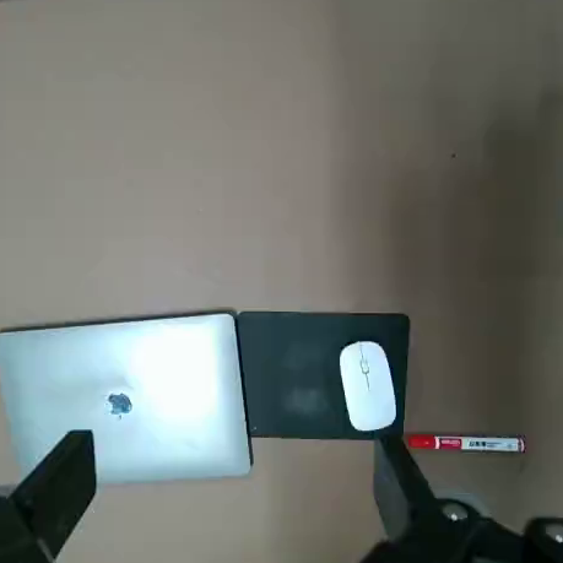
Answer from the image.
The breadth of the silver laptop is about 21.1 cm.
